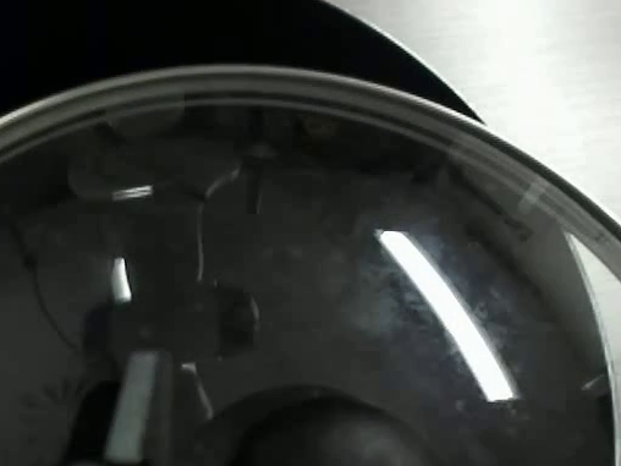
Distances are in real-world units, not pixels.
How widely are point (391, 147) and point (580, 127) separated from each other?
21.3 centimetres

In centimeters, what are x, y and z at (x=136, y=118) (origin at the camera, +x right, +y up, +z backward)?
(-4.1, 2.7, -20.9)

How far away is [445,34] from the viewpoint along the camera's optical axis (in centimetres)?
41.6

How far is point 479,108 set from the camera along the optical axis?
1.325 feet

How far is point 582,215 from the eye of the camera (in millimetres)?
226

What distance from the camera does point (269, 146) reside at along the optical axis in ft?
0.718

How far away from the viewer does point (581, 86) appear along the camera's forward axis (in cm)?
42.2

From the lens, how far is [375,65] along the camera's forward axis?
26.2 centimetres

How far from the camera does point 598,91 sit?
42.3 cm

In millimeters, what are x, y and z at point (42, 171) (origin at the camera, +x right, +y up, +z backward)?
(-61, 14, -201)

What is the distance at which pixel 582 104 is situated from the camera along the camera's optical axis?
41.8 cm

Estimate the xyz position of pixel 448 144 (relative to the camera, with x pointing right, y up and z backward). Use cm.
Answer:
(3.4, 2.2, -22.8)

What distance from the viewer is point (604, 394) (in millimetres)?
216
